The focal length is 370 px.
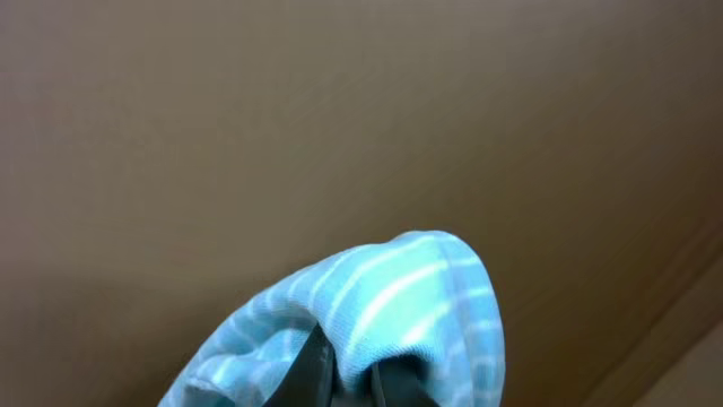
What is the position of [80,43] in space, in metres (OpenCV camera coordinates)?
(-0.103, -0.059, 0.134)

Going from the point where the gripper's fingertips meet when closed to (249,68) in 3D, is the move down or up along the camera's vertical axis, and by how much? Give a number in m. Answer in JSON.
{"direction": "up", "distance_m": 0.088}

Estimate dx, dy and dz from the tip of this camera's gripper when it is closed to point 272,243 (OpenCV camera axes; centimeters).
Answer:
(-4.0, -1.5, 7.8)

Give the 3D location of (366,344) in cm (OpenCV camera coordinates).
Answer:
(0.2, 2.8, 7.1)

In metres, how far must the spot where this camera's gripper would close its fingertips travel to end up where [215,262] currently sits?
0.104

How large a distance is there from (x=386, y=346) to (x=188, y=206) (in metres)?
0.121

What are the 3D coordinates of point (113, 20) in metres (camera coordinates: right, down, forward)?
(-0.091, -0.067, 0.135)

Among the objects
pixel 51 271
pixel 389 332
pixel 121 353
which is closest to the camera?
pixel 389 332

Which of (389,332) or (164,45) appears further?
(164,45)

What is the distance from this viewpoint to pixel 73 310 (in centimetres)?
17.5

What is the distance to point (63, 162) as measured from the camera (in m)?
0.145

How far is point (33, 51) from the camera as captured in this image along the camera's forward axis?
0.133m

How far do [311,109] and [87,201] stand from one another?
10.2cm

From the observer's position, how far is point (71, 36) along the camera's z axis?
5.26 inches

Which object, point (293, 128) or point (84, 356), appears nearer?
point (293, 128)

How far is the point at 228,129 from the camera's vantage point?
0.493 ft

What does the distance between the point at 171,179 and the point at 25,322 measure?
106mm

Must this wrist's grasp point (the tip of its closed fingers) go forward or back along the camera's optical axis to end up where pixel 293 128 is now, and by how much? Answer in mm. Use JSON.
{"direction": "forward", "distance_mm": 60}

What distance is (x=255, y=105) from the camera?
0.150 metres

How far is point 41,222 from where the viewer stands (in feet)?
0.506

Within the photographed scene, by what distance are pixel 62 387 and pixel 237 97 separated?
0.177 meters

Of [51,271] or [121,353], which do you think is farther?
[121,353]

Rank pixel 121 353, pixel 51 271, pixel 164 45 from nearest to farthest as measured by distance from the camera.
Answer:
1. pixel 164 45
2. pixel 51 271
3. pixel 121 353

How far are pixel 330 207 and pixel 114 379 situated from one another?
14.8cm

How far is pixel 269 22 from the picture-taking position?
0.472ft

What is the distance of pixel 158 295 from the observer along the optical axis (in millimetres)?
177
